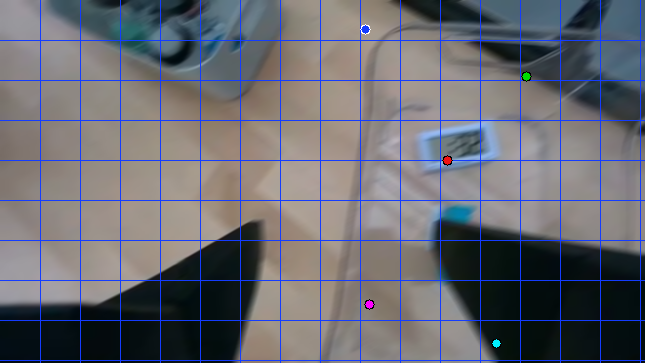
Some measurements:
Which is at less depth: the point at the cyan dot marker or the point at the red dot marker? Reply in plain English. Out of the point at the cyan dot marker and the point at the red dot marker, closest to the camera is the point at the cyan dot marker.
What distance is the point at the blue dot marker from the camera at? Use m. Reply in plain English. The point at the blue dot marker appears at a camera distance of 0.341m.
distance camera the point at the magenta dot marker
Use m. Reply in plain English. Looking through the camera, the point at the magenta dot marker is about 0.292m away.
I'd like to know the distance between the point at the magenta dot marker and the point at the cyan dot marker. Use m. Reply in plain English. Between the point at the magenta dot marker and the point at the cyan dot marker, the distance is 0.227m.
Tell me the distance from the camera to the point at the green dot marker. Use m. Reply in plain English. The point at the green dot marker appears at a camera distance of 0.307m.
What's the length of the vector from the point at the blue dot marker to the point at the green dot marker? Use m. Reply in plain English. The straight-line distance between the point at the blue dot marker and the point at the green dot marker is 0.163m.
